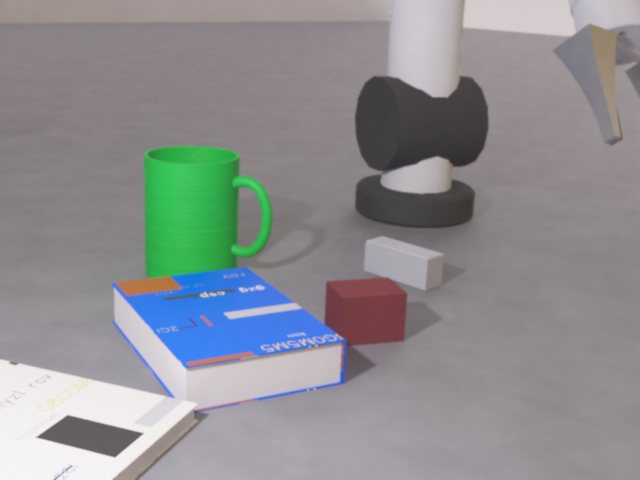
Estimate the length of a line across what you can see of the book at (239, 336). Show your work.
Real size ≈ 14.4 cm
Opposite edges: (135, 349), (327, 327)
Size in the image = √((327 - 135)² + (349 - 327)²) = 193 px
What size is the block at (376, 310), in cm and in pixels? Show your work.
Real size ≈ 6.4 cm
Opposite edges: (325, 314), (405, 309)
Size in the image = √((405 - 325)² + (314 - 309)²) = 80 px
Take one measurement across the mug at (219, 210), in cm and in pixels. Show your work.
Real size ≈ 11.4 cm
Opposite edges: (145, 212), (271, 210)
Size in the image = √((271 - 145)² + (212 - 210)²) = 126 px
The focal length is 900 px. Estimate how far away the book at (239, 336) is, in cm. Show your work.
Distance from the camera = focal length · real size / size in the image = 900 · 14.4 / 193 = 67.2 cm
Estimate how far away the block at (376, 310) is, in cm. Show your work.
Distance from the camera = focal length · real size / size in the image = 900 · 6.4 / 80 = 72.0 cm
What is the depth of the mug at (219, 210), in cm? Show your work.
Distance from the camera = focal length · real size / size in the image = 900 · 11.4 / 126 = 81.4 cm
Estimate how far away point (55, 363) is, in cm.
63.9
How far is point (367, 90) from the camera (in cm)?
105.6
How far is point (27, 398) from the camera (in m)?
0.56
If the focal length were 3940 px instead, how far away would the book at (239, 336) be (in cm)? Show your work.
Distance from the camera = focal length · real size / size in the image = 3940 · 14.4 / 193 = 294.0 cm
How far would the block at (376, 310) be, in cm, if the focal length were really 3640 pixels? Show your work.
Distance from the camera = focal length · real size / size in the image = 3640 · 6.4 / 80 = 291.2 cm
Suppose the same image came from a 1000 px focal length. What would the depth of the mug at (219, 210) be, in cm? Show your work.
Distance from the camera = focal length · real size / size in the image = 1000 · 11.4 / 126 = 90.5 cm
